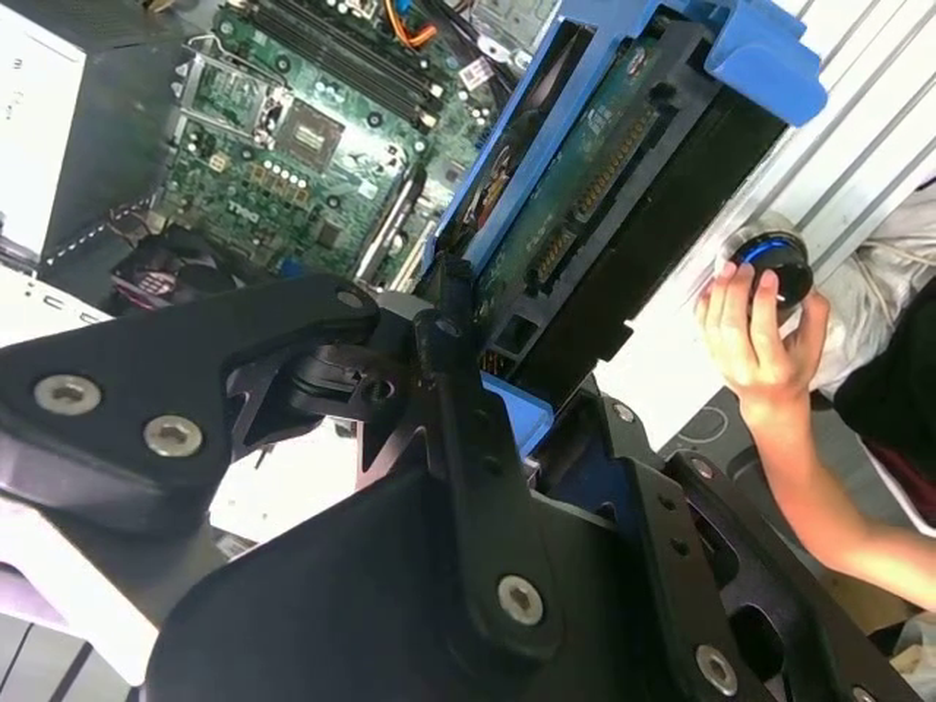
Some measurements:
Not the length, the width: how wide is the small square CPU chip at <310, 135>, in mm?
Approximately 43 millimetres
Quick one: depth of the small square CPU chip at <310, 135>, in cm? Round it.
Approximately 44 centimetres
